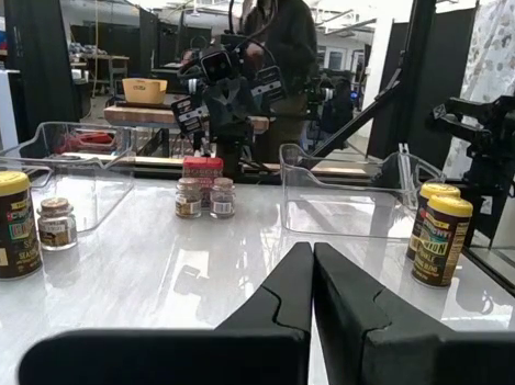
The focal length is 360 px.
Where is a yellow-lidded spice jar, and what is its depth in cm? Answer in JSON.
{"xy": [449, 210], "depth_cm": 41.7}
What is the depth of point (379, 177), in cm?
79.4
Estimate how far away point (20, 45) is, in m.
1.492
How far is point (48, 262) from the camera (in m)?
0.410
